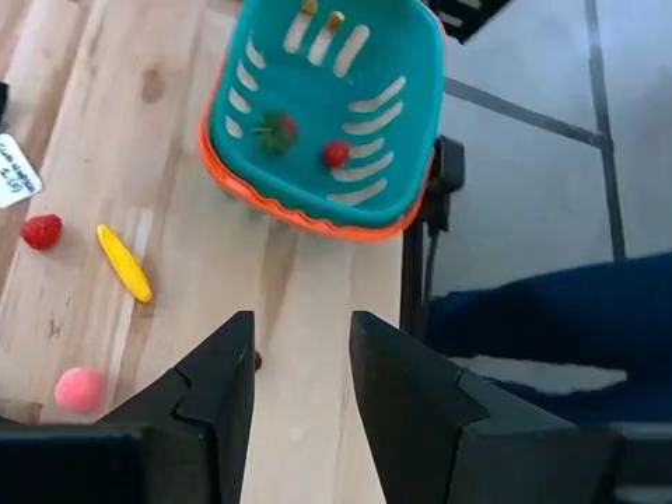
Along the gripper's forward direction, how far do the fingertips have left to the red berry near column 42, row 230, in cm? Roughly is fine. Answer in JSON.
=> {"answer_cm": 21}
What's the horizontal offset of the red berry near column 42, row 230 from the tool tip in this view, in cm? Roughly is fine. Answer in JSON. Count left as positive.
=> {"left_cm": 17}
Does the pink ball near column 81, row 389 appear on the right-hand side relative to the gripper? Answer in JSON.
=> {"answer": false}
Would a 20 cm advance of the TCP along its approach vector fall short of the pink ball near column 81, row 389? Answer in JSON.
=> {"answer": false}
